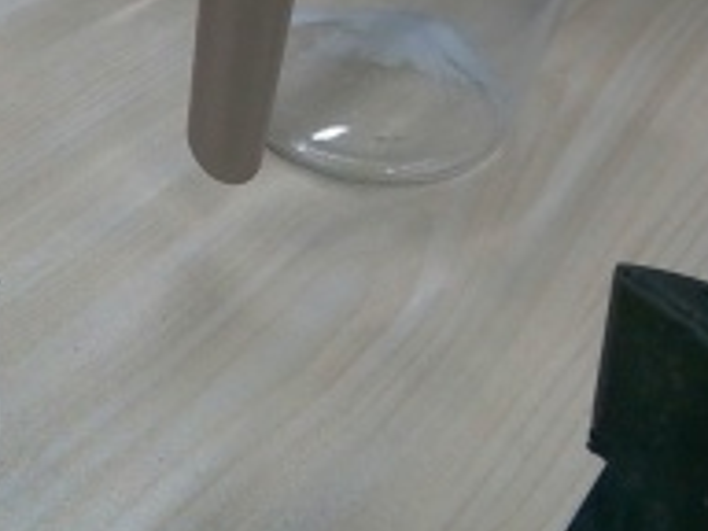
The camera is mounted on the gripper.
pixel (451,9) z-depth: 6.5 inches
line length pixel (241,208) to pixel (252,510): 2.9 inches
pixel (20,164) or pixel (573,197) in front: pixel (20,164)
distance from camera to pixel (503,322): 7.1 inches
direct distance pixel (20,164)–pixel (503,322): 4.6 inches
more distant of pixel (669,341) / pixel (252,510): pixel (252,510)
